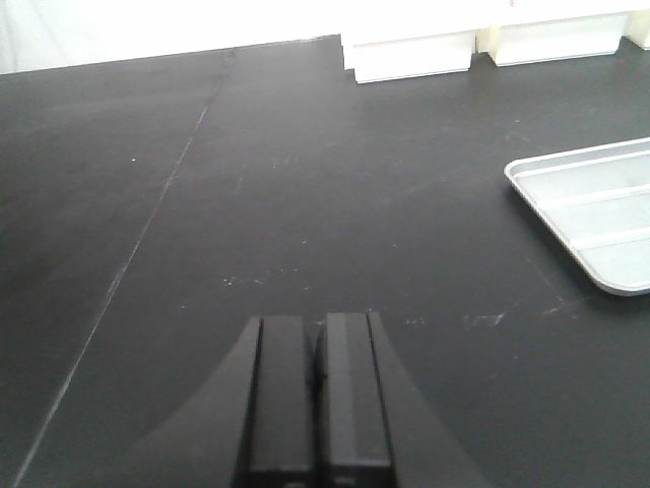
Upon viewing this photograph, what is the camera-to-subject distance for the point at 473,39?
541mm

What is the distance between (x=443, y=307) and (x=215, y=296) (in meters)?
0.143

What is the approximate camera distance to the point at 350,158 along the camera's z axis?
0.449m

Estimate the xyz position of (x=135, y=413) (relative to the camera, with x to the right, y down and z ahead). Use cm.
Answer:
(-9.4, 9.9, 26.2)

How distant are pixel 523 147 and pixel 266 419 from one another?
0.397 metres

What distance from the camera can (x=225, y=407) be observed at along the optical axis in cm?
7.9

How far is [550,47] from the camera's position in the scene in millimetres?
547

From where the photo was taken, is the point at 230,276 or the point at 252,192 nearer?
the point at 230,276

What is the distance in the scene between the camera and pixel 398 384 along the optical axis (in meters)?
0.087

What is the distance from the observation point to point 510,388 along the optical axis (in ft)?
0.804

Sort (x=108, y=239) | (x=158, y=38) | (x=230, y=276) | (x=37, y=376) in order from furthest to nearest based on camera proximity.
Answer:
(x=158, y=38) > (x=108, y=239) > (x=230, y=276) > (x=37, y=376)

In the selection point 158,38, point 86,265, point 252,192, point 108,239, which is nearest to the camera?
point 86,265

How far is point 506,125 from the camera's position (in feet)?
1.494

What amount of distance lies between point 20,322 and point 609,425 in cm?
34.1

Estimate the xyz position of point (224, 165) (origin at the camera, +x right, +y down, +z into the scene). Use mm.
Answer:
(-85, -54, 471)

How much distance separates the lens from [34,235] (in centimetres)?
41.4

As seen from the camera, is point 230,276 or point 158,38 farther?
point 158,38

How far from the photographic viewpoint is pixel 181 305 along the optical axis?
32.2 centimetres

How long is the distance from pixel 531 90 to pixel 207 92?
37.8 centimetres

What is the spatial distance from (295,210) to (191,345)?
13.9 cm

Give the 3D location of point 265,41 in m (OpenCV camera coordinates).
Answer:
(-0.077, -0.279, 0.773)

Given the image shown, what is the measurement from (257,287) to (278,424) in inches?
9.80

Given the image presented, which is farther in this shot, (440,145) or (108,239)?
(440,145)
